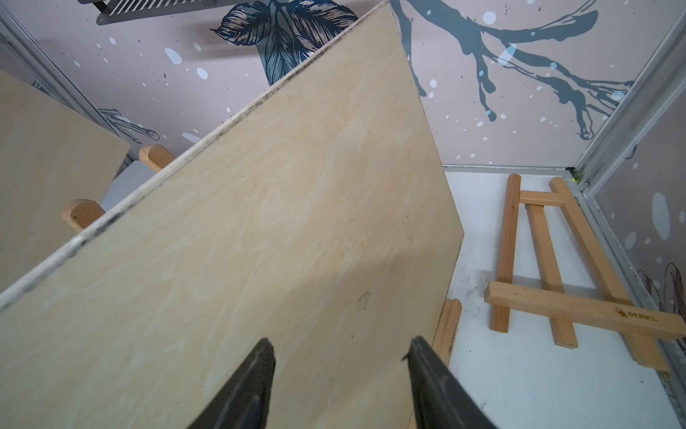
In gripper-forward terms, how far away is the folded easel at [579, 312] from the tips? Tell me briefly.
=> 14.8 cm or so.
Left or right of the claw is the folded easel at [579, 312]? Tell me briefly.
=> Going by the photo, right.
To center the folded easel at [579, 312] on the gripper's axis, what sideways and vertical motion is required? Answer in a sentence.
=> It's 28.6 cm to the right and 14.3 cm down.
